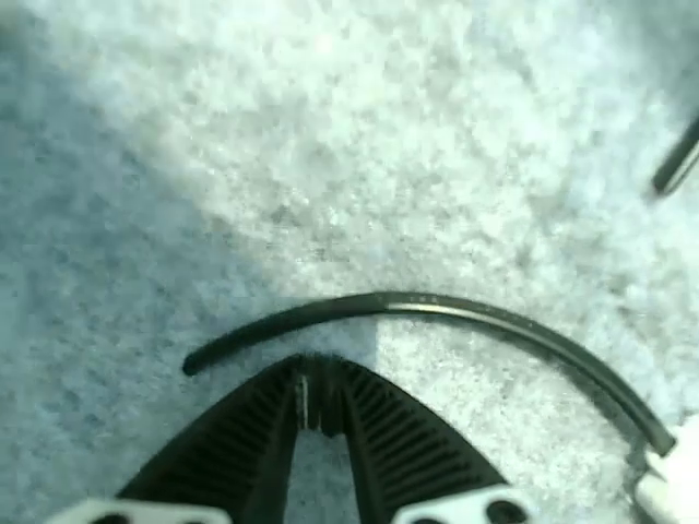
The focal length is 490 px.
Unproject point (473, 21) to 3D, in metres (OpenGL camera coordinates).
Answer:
(0.026, 0.058, -0.118)

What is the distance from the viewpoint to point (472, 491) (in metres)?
0.079

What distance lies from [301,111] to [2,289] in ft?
0.305

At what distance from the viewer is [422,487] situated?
3.31 inches

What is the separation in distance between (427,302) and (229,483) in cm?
6.5

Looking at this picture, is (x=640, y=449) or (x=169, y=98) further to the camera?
(x=640, y=449)

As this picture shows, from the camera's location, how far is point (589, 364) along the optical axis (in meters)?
0.128

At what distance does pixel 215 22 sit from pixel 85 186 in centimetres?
5.2

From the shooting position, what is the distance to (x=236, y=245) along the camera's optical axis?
0.427ft

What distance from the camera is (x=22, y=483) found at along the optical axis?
148mm

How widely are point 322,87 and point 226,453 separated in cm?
8.5

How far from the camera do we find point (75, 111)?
4.78 inches

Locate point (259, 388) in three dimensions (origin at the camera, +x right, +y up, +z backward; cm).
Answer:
(-2.3, -2.7, -10.8)

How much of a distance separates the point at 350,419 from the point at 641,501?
3.87 inches

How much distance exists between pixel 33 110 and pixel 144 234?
0.039 meters

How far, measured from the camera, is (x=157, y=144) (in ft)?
0.405

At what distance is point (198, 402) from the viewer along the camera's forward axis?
14.1 centimetres

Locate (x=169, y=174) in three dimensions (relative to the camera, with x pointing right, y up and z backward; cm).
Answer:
(-4.9, 2.2, -12.5)

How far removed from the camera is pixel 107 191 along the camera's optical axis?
126mm
